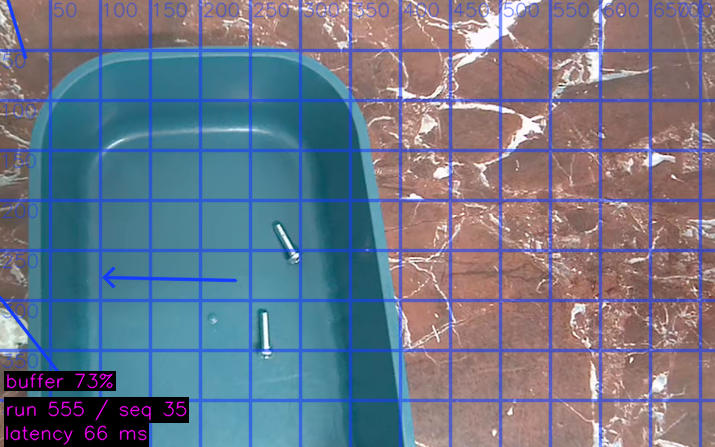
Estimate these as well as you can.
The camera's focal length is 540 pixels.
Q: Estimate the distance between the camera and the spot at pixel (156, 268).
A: The spot at pixel (156, 268) is at a depth of 28.7 cm.
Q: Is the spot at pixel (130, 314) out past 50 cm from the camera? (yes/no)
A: No
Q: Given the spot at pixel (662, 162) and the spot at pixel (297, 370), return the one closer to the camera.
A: Comparing how far the spot at pixel (662, 162) and the spot at pixel (297, 370) are from the camera, the nearer is the spot at pixel (297, 370).
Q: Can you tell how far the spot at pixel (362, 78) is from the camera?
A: Looking through the camera, the spot at pixel (362, 78) is about 36.2 cm away.
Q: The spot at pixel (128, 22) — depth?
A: In this image, the depth of the spot at pixel (128, 22) is roughly 31.9 cm.
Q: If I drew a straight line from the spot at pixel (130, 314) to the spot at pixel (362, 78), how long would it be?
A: The segment joining the spot at pixel (130, 314) and the spot at pixel (362, 78) has a length of 20.5 cm.
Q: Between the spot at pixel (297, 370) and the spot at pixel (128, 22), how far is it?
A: From the spot at pixel (128, 22) to the spot at pixel (297, 370) it is 22.8 cm.
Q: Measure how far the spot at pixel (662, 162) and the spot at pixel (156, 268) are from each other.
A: The distance separating the spot at pixel (662, 162) and the spot at pixel (156, 268) is roughly 34.9 cm.
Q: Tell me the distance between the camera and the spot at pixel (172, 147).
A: The spot at pixel (172, 147) has a depth from the camera of 30.5 cm.
